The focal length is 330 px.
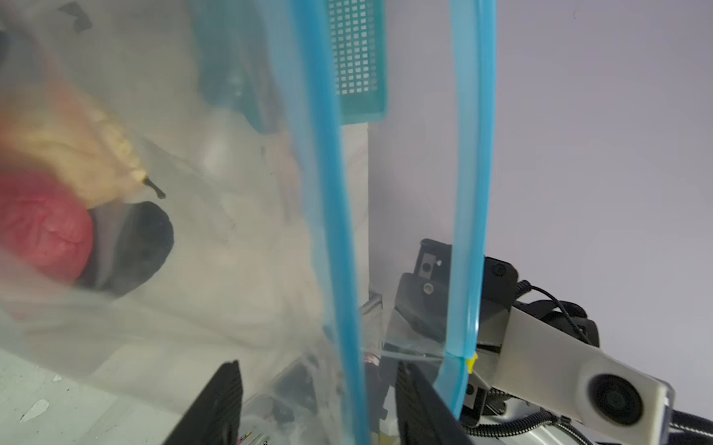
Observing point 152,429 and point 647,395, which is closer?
point 647,395

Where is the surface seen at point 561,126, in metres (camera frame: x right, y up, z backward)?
(0.393, 0.177, -0.675)

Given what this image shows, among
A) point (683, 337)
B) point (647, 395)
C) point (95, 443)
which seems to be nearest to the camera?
point (647, 395)

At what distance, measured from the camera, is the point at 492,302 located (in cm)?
22.7

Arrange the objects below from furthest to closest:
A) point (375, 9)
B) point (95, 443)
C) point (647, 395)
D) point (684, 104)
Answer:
point (684, 104)
point (375, 9)
point (95, 443)
point (647, 395)

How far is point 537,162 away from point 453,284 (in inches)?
26.95

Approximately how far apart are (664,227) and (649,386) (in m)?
0.605

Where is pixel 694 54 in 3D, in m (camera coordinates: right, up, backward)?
(0.544, 0.258, -0.579)

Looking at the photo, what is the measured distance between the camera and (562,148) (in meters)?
0.682

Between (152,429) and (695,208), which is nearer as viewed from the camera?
(152,429)

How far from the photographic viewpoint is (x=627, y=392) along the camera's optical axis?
18.9 centimetres

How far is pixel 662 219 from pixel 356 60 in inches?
23.43

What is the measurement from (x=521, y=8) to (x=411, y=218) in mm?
465

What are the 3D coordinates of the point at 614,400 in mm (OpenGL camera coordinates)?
(129, -83, -191)

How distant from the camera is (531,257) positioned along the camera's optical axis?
29.20 inches

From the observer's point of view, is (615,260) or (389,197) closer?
(615,260)

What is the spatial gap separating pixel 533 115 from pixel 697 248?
332mm

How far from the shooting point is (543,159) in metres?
0.699

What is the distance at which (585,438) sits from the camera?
0.390m

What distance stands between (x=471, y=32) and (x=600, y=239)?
0.739 metres

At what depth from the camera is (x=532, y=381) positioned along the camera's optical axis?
21.0 centimetres

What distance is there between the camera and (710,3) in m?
0.559

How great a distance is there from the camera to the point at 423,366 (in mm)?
125
